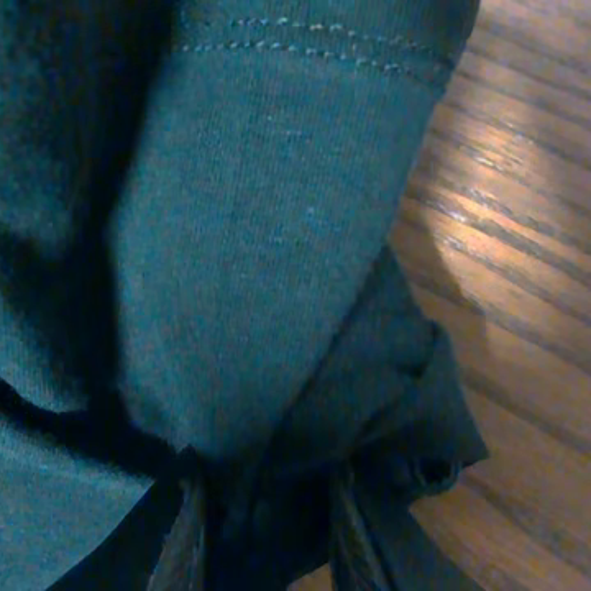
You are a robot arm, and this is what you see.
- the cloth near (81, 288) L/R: left
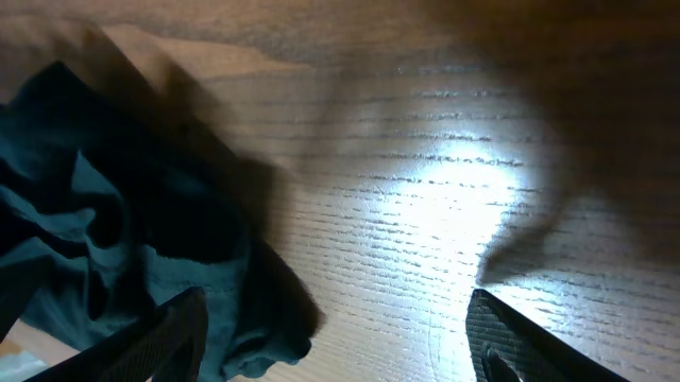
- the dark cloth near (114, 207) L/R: left
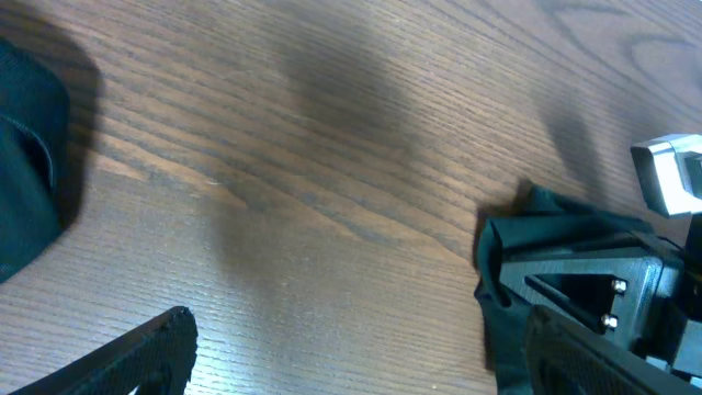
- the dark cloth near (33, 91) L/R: left
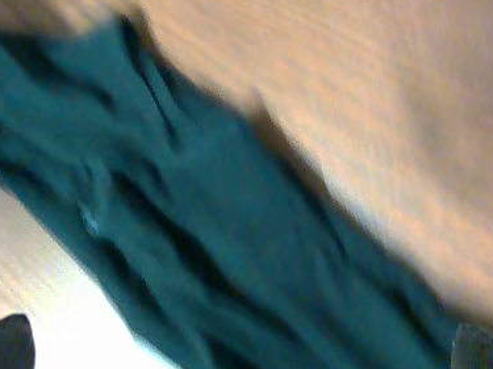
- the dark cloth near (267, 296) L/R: right
